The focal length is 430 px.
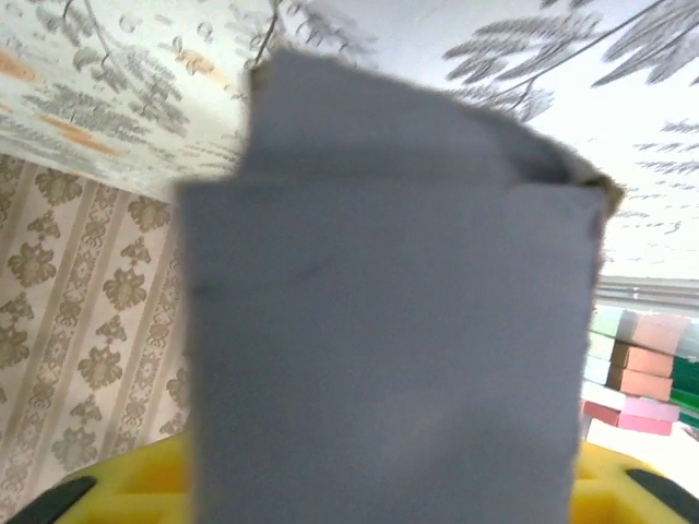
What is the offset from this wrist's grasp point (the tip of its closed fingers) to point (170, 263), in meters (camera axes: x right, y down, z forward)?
(-0.308, -0.032, 0.623)

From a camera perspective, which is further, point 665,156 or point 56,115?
point 56,115

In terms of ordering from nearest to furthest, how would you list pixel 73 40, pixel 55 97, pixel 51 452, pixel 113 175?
pixel 73 40
pixel 55 97
pixel 113 175
pixel 51 452

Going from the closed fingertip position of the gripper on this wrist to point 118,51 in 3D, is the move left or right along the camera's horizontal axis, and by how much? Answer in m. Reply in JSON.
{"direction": "left", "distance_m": 0.067}

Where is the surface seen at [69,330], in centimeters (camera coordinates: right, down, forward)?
(-45.9, 11.1, 68.4)

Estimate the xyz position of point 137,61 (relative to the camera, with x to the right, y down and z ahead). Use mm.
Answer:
(-62, -58, 122)

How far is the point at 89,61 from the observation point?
13.3cm

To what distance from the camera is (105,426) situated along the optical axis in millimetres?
697

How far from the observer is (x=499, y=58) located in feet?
0.24

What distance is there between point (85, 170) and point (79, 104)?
0.36m

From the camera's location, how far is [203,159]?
0.24m

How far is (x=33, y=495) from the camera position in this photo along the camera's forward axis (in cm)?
67.4

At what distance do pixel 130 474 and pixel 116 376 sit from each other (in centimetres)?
74.5

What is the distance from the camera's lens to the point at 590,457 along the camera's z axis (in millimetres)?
66

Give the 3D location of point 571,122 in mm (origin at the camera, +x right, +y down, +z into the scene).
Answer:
(46, -29, 88)

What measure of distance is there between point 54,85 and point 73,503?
0.583 feet

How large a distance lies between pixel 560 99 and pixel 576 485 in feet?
0.22

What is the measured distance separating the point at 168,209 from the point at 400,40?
716mm

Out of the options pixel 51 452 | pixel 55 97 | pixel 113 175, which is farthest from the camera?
pixel 51 452

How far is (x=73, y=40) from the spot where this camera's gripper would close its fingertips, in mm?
130

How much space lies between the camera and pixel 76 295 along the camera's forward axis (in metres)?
0.69

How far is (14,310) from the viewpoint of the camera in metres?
0.67

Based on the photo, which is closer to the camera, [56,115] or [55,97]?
[55,97]

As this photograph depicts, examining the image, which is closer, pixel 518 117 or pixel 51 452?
pixel 518 117

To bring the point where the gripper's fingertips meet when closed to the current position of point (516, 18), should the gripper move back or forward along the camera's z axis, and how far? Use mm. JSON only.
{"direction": "back", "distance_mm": 30}

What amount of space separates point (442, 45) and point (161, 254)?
0.72m

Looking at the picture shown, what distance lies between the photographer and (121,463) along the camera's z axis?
0.07 metres
